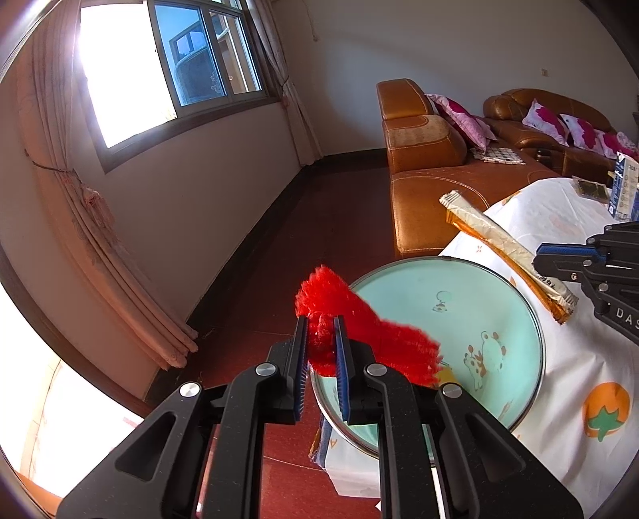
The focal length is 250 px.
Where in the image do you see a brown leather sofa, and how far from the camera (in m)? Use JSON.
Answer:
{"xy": [435, 187], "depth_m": 0.848}

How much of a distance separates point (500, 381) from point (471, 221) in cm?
19.0

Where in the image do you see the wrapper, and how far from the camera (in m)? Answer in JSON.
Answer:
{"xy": [491, 235], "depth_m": 0.159}

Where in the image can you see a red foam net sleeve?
(383, 339)

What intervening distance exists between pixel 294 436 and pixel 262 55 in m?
2.688

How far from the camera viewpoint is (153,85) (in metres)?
0.786

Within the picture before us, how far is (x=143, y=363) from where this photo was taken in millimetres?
729

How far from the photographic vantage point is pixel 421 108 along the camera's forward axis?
3.500 feet

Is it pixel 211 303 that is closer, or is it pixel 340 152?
pixel 211 303

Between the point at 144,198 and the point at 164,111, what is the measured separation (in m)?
0.525

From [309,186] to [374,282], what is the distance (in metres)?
2.191

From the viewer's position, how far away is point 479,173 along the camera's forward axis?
0.874 metres

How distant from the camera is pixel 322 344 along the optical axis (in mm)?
114

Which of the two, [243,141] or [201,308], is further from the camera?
[243,141]

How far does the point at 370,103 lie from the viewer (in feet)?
6.923

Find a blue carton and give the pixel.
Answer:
(625, 187)

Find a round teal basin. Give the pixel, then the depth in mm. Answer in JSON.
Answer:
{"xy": [499, 319], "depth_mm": 220}

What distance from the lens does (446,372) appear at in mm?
331

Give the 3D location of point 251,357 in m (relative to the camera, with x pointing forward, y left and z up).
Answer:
(0.935, 0.284, -0.393)

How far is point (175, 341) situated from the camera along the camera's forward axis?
777 millimetres

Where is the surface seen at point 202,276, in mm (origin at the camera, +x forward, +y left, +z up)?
(1156, 597, -71)

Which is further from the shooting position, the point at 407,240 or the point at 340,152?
the point at 340,152
